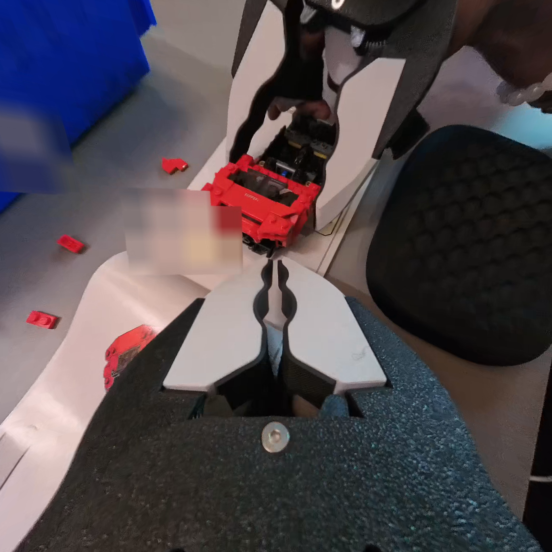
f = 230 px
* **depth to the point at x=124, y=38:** 0.181 m
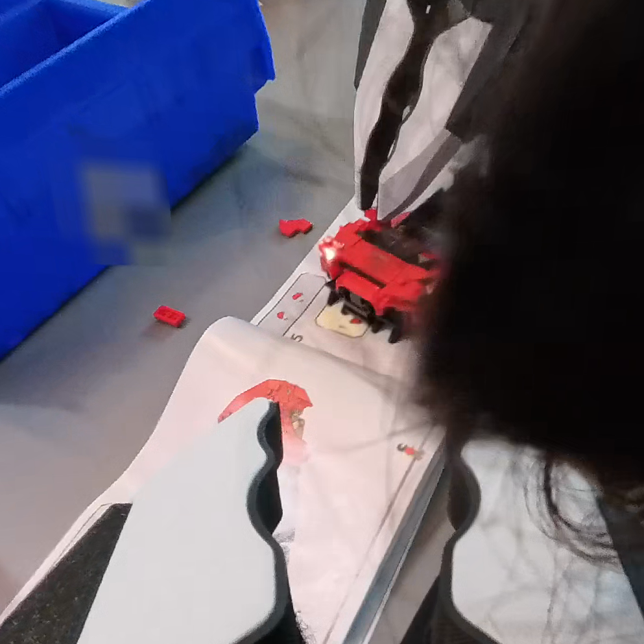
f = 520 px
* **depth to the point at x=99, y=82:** 0.295 m
